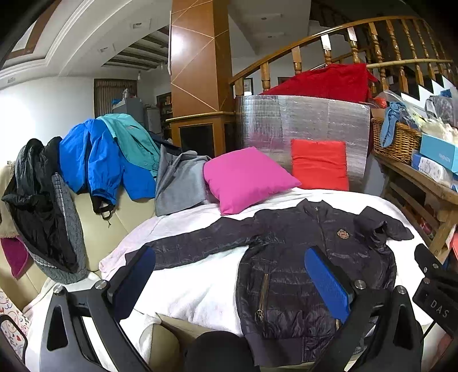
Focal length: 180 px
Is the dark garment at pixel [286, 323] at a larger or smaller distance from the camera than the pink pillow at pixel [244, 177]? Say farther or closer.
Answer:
Closer.
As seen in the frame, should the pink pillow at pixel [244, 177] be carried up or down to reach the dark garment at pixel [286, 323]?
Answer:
Down.
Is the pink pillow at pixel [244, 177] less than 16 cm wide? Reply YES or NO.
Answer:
NO.
